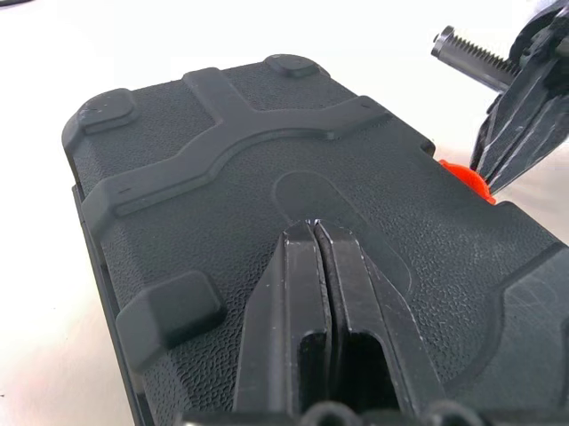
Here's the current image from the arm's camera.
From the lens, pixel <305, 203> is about 4.8 in away.
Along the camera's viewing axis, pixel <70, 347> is 5.2 in out.
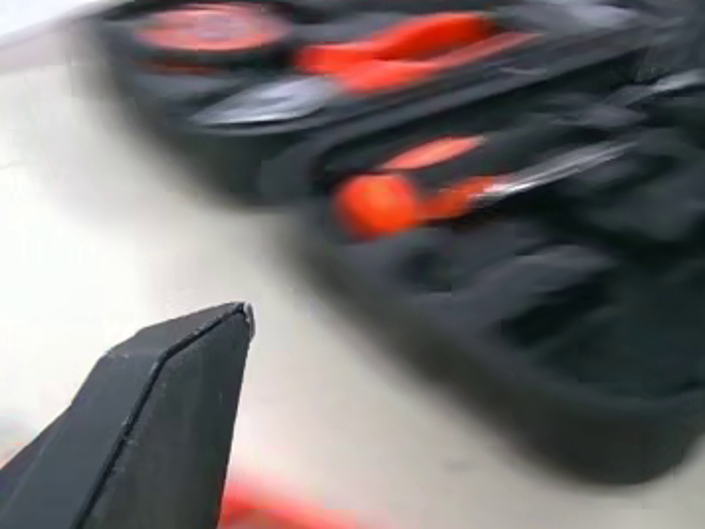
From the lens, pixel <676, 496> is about 6.1 in away.
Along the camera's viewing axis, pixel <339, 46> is 11.7 in out.
